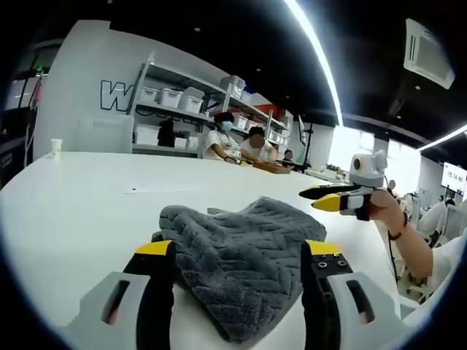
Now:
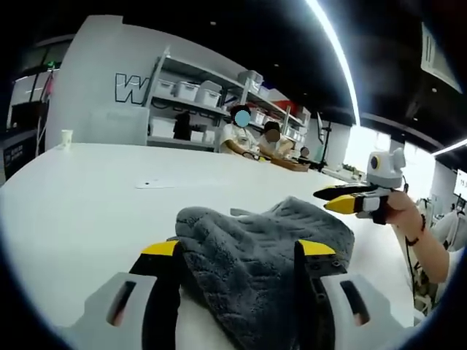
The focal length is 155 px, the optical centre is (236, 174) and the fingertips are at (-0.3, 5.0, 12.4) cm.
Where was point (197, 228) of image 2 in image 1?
[176, 222]
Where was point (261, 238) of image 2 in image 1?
[233, 231]
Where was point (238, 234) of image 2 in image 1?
[211, 227]
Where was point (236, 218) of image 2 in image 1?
[212, 216]
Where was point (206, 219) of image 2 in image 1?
[183, 215]
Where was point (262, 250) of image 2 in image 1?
[232, 240]
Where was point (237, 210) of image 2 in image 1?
[213, 209]
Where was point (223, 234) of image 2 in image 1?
[198, 227]
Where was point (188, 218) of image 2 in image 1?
[169, 214]
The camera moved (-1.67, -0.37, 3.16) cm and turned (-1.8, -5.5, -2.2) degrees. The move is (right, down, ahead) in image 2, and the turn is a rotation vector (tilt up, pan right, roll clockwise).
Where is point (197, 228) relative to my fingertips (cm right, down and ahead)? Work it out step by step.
Same point in image 1: (176, 222)
Lens distortion: small
With the camera's turn undone = (176, 222) rotated by (1.8, 5.5, 2.2) degrees = (191, 213)
Disparity in y = 213 - 228 = -15 px
Pixels from centre = 213 - 174 = 39 px
Depth = (focal length * move down - pixels from centre * move ahead) / disparity = (155 * (-0.37) - 39 * 3.16) / (-15) = (-57.35 - 123.24) / (-15) = -180.59 / (-15) = 12.0 cm
Right of the camera ~ -3.2 cm
Down from the camera ~ 4.5 cm
Offset = (right, down, depth) - fingertips = (-3.2, 4.5, 12.0) - (-0.3, 5.0, 12.4) = (-2.9, -0.5, -0.4) cm
Between the fingers? maybe
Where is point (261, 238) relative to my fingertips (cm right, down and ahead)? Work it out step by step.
Same point in image 1: (233, 231)
Lens distortion: too large to triangulate
Estimated depth ~ 16.4 cm
Right of the camera ~ 2.9 cm
Down from the camera ~ 7.2 cm
Offset = (right, down, depth) - fingertips = (2.9, 7.2, 16.4) - (-0.3, 5.0, 12.4) = (3.2, 2.2, 4.0) cm
Between the fingers? no
